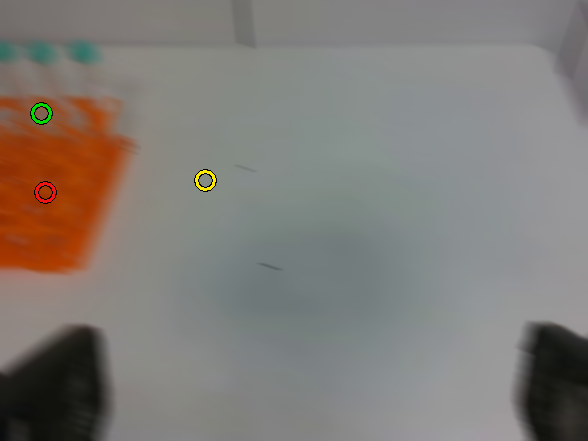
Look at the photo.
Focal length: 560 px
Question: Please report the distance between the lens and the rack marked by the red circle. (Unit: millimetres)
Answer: 473 mm

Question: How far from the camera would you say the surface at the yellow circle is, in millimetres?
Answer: 543 mm

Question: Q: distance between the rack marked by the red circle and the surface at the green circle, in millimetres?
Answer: 110 mm

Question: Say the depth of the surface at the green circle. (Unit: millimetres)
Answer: 541 mm

